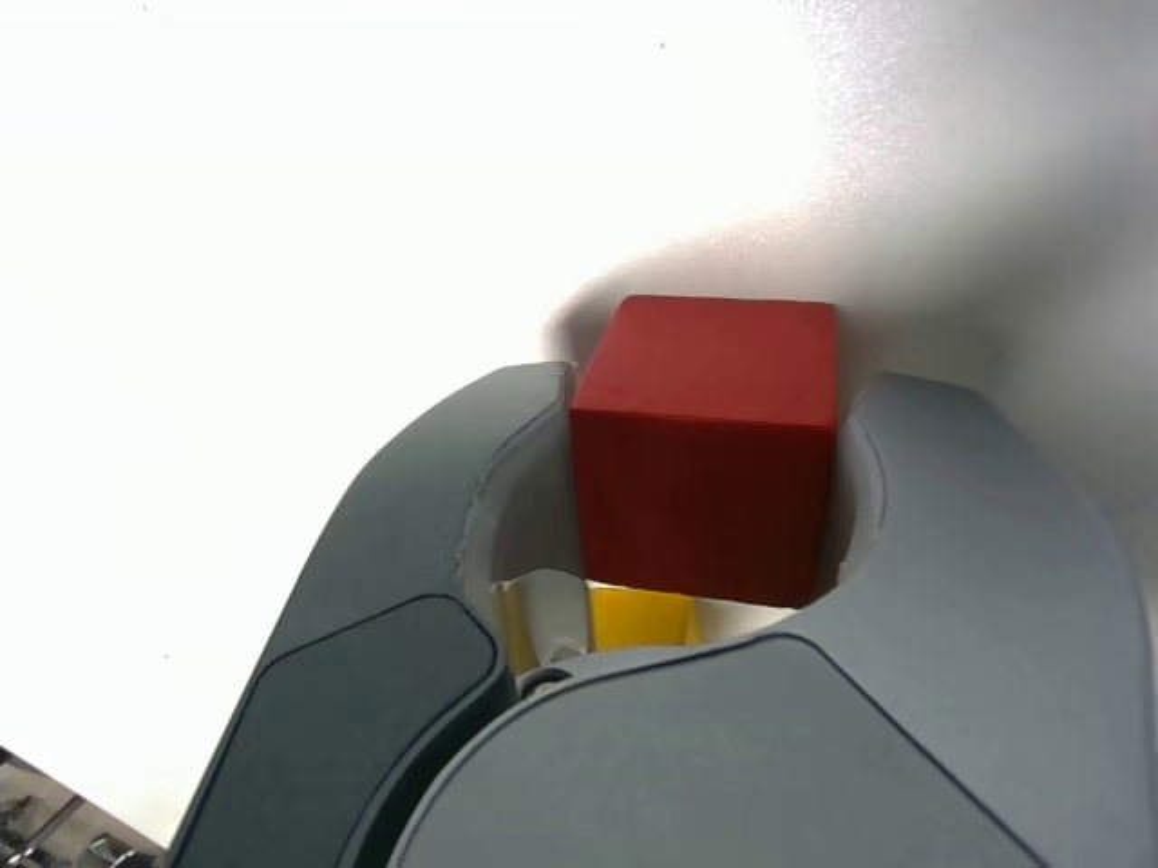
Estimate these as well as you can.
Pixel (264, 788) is 10.5 centimetres above the table.
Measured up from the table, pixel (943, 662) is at 8.3 centimetres.
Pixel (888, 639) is 8.2 centimetres above the table.
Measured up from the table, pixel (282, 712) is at 9.9 centimetres.
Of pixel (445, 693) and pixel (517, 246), pixel (517, 246) is lower.
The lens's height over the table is 12.6 centimetres.
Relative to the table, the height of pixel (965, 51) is 0.0 centimetres.
